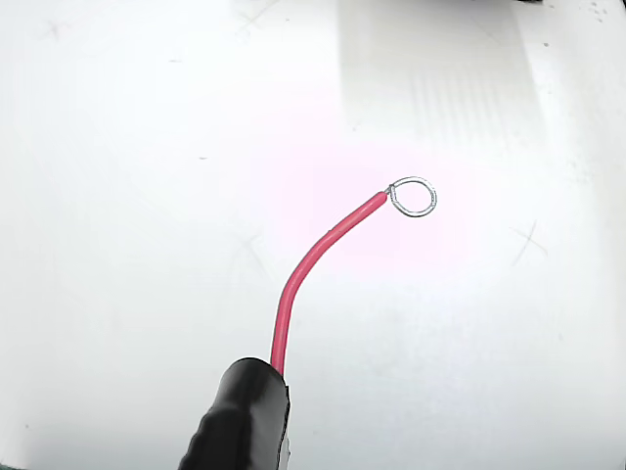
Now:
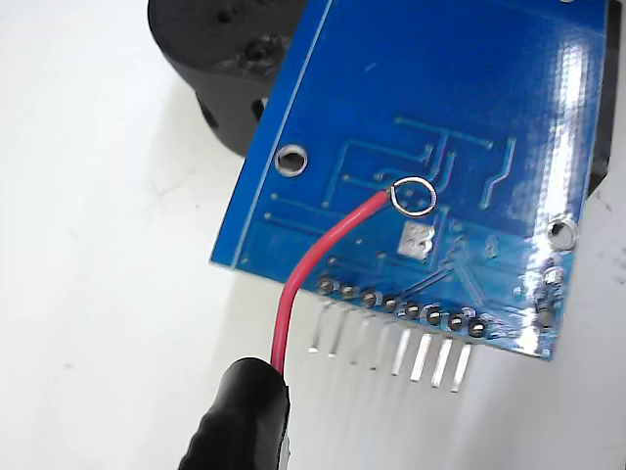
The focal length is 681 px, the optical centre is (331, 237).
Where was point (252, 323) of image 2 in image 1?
[367, 79]
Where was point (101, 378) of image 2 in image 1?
[239, 153]
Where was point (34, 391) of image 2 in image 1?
[165, 189]
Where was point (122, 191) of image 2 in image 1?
[216, 25]
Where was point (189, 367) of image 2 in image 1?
[324, 121]
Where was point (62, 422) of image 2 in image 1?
[204, 205]
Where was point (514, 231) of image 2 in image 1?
out of view
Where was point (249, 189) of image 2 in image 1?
out of view
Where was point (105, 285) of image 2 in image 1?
[221, 86]
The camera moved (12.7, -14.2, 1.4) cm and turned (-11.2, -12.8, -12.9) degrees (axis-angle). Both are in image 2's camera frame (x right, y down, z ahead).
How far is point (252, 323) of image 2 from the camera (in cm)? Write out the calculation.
Same point in image 1: (367, 79)
Lens distortion: small
With the camera's turn undone = (367, 79) rotated by (11.2, 12.8, 12.9) degrees = (587, -48)
Parallax in y = -48 - 323 = -371 px
Pixels from centre = -48 - 237 = -285 px
Depth = (focal length * move down - pixels from centre * move ahead) / parallax = (681 * (-14.2) - (-285) * 1.4) / (-371) = (-9670.2 - (-399)) / (-371) = -9271.2 / (-371) = 25.0 cm
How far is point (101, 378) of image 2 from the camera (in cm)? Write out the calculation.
Same point in image 1: (239, 153)
Lens distortion: too large to triangulate
Depth: about 24.6 cm
